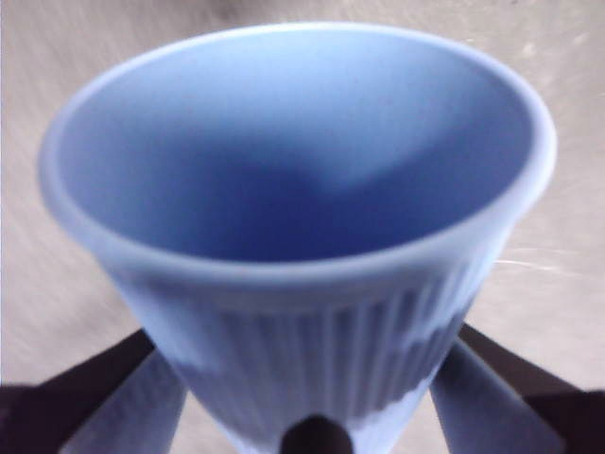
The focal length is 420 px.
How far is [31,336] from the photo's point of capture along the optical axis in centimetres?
17.6

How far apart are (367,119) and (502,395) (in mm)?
71

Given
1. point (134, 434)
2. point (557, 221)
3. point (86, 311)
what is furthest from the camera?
point (557, 221)

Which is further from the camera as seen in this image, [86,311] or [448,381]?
[86,311]

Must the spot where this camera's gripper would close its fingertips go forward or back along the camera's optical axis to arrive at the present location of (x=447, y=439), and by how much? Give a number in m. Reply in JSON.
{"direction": "back", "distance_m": 0.026}

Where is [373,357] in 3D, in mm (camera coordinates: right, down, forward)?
(9, 19, 63)

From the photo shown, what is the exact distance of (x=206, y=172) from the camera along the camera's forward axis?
10.9cm

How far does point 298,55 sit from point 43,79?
0.12m

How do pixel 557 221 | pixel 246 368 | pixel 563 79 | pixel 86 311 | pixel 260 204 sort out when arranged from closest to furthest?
pixel 246 368 → pixel 260 204 → pixel 86 311 → pixel 563 79 → pixel 557 221

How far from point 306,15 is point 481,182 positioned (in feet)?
0.58

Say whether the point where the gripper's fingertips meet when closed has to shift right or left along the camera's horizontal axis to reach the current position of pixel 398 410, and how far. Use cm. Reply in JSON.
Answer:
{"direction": "right", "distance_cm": 1.8}

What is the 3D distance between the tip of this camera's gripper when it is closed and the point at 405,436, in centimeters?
25.9

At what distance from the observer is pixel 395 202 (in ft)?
0.37

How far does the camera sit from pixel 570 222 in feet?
1.46

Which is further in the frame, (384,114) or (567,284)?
(567,284)

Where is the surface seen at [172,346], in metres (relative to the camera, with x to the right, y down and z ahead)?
(-0.022, 0.020, 0.069)

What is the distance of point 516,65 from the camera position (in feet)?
1.14

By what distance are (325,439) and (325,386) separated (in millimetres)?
11

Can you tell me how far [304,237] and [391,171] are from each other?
0.118 feet

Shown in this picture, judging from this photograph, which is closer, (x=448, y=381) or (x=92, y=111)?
(x=92, y=111)

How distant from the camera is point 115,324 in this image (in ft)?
0.64

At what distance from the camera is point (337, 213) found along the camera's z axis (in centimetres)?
12.5

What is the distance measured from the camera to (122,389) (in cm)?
9.2

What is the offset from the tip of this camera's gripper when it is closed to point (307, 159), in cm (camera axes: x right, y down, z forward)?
(-0.1, -4.4, -1.6)

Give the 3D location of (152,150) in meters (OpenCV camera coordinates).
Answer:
(-0.035, -0.017, 0.096)

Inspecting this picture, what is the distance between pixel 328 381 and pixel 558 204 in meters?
0.43

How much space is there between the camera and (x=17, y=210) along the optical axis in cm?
16.5
